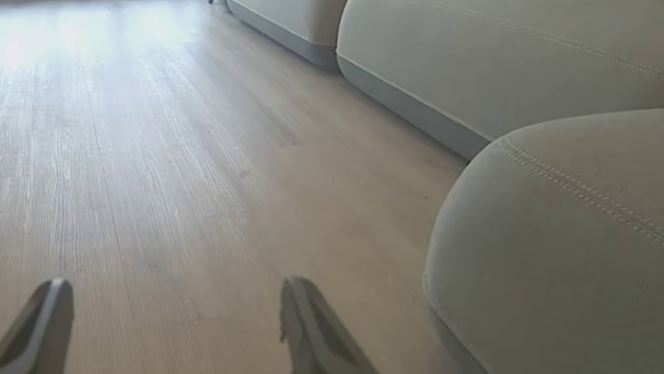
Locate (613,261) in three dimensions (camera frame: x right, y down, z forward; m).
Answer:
(0.230, 0.065, 0.513)

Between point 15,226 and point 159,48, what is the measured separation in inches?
55.71

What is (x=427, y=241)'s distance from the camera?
1.09 meters

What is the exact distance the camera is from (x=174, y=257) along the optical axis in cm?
94.0

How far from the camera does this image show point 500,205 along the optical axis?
2.053ft

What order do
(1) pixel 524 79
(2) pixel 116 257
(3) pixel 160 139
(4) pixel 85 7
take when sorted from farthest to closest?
(4) pixel 85 7 > (3) pixel 160 139 > (1) pixel 524 79 > (2) pixel 116 257

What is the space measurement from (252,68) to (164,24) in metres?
0.85

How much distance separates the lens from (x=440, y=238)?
71.1 cm

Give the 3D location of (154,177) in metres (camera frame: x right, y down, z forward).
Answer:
(-0.406, -0.025, 1.206)

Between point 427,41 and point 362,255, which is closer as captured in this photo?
point 362,255

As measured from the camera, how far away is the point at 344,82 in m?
1.96

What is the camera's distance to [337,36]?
6.422 feet

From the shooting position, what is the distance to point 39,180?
3.728 feet

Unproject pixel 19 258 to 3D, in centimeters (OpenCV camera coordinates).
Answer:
(-56.5, 12.8, 88.2)

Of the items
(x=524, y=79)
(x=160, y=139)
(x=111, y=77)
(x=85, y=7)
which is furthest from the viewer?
(x=85, y=7)

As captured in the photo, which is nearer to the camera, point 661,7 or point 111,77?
point 661,7

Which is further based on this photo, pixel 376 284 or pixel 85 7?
pixel 85 7

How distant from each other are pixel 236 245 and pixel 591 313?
0.62m

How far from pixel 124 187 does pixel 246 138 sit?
1.308ft

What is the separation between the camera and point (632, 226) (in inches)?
20.17

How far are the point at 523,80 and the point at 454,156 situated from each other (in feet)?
1.08

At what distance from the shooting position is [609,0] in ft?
4.10

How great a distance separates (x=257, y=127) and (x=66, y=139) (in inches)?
20.91
